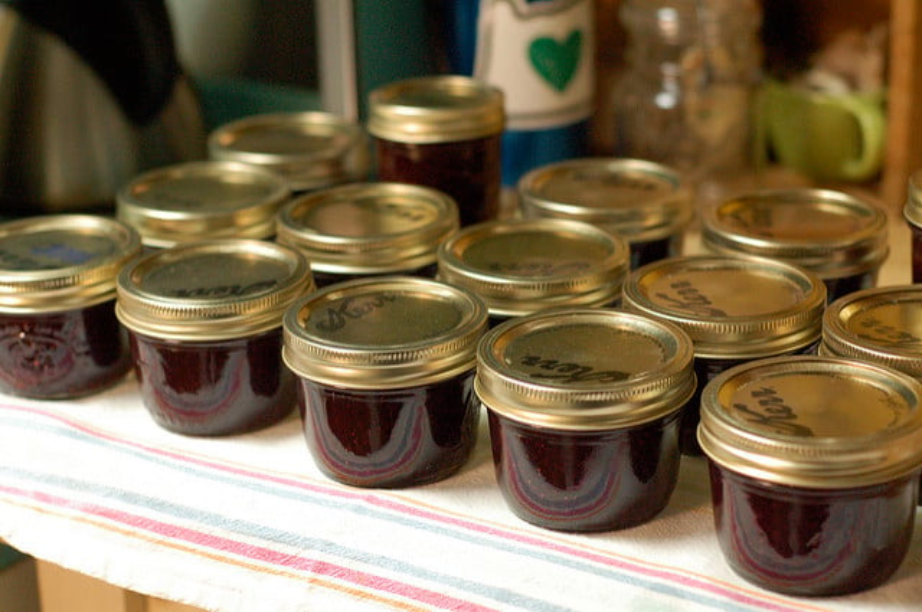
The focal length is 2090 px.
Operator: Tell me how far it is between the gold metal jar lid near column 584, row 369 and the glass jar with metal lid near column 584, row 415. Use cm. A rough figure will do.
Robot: 3 centimeters
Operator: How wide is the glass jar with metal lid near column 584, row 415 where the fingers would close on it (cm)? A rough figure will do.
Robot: 8 centimeters
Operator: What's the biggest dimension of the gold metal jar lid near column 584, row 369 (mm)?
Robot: 76 millimeters
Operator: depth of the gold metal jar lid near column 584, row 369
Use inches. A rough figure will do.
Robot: 29 inches
